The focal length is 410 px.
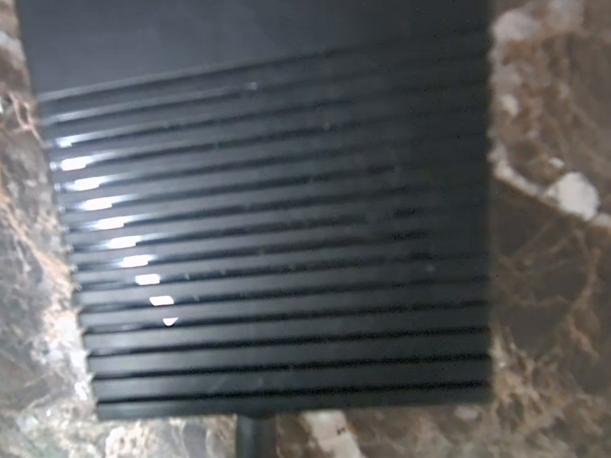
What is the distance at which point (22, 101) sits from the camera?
83mm

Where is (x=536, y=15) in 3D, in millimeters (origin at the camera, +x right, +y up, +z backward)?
(41, 36, -83)

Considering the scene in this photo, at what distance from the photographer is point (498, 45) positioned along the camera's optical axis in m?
0.083

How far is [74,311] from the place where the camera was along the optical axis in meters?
0.091

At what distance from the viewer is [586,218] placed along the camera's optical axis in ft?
0.292

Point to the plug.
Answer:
(252, 444)

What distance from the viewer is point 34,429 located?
0.315 feet

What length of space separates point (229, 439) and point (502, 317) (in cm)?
6.8

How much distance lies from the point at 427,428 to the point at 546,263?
1.67 inches

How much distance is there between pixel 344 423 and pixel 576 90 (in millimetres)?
79

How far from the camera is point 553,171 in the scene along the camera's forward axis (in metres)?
0.087

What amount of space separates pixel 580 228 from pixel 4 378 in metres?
0.136

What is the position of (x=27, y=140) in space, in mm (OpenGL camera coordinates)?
(-61, 18, -85)

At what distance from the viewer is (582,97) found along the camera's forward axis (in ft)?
0.280

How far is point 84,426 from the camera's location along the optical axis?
9.6 cm
